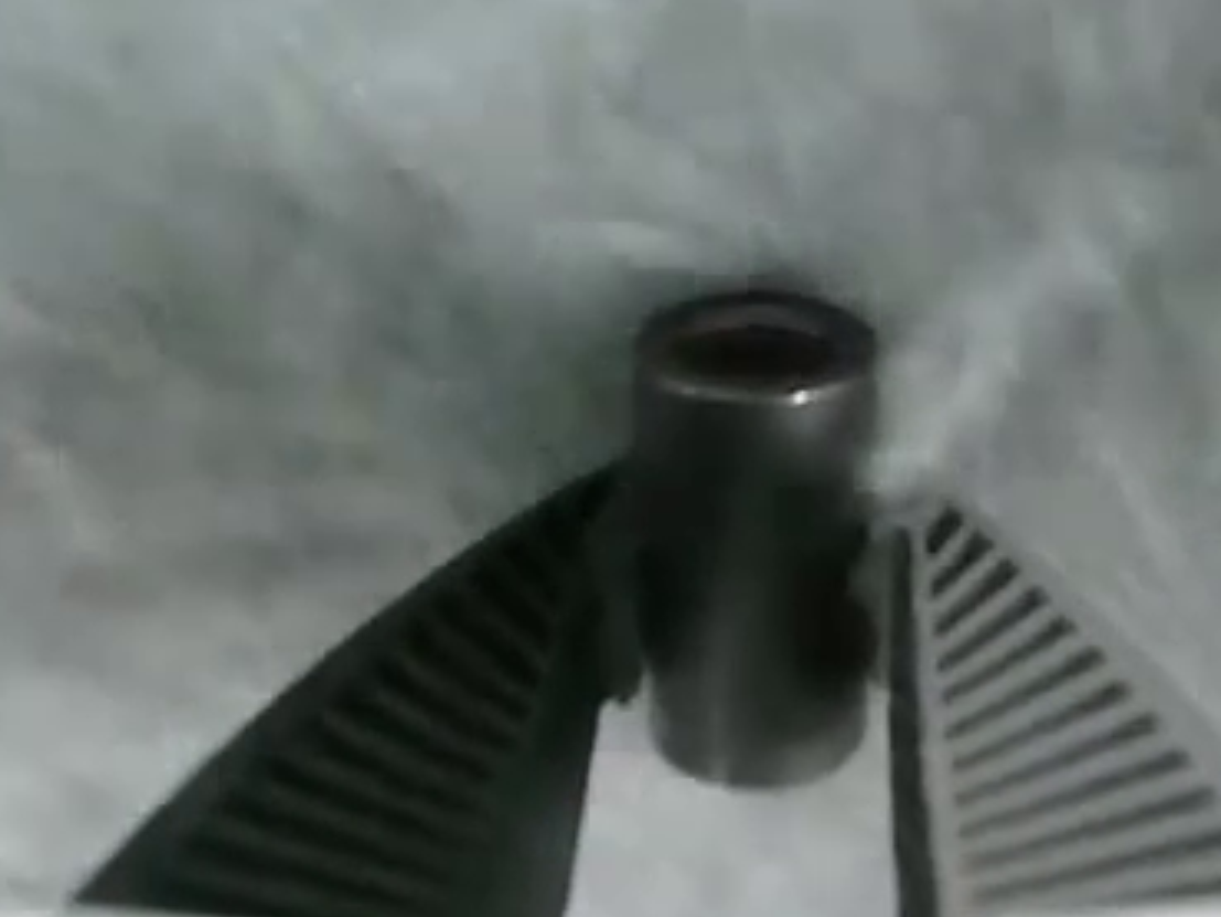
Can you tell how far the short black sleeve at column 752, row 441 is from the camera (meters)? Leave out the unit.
0.102
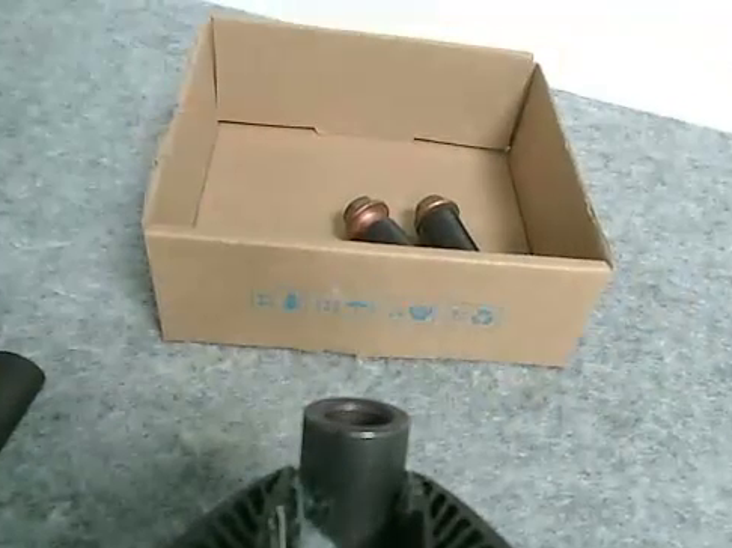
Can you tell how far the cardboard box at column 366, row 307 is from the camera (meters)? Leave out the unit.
0.230
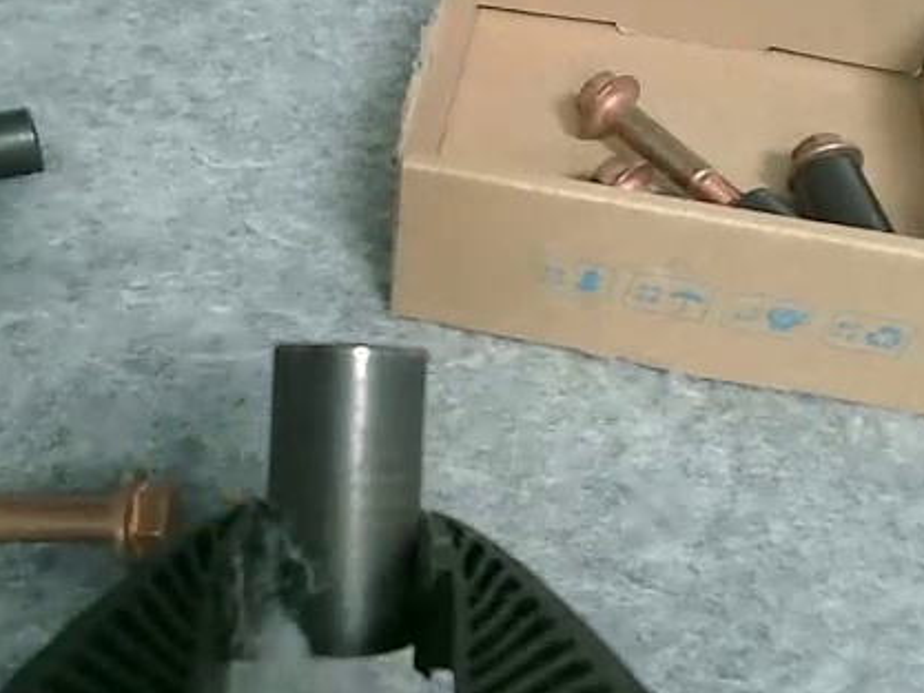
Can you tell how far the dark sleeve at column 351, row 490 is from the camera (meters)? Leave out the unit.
0.123
